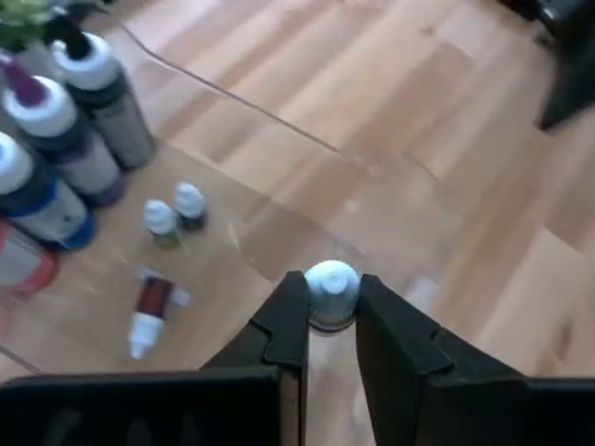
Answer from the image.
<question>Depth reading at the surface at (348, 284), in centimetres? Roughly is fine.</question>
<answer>10 cm</answer>
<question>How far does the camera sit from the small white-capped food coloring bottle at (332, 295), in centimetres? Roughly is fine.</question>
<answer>10 cm</answer>
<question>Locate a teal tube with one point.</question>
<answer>The camera can't see the teal tube from here.</answer>
